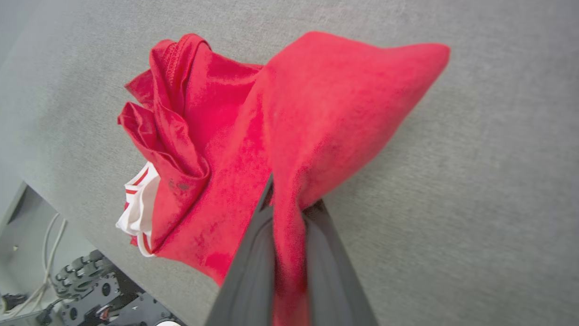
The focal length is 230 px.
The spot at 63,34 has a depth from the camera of 317 millimetres.
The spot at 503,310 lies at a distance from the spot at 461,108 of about 129 millimetres.
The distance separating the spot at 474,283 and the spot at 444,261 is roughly 20 millimetres.
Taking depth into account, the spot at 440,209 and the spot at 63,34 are 519 millimetres apart.
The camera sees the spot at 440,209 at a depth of 147 millimetres.
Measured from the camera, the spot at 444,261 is 142 millimetres away.
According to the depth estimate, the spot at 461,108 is 156 millimetres from the camera.
